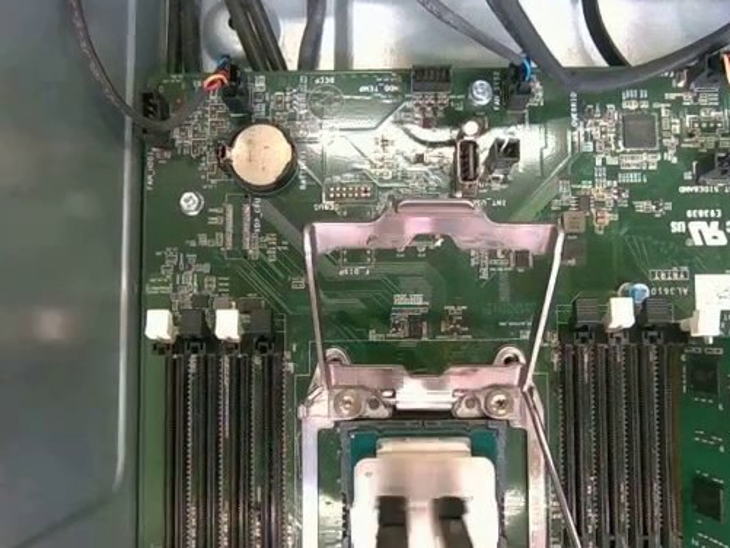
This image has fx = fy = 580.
Relative to the camera, is pixel (439, 247) farther off than the cpu cover @ (427, 214)?
a) Yes
b) No
a
How far from the camera would you say pixel (219, 115) is?
a) 19.4 cm
b) 6.6 cm
c) 13.6 cm
d) 9.5 cm
a
Depth reading at pixel (270, 102)?
a) 9.8 cm
b) 19.4 cm
b
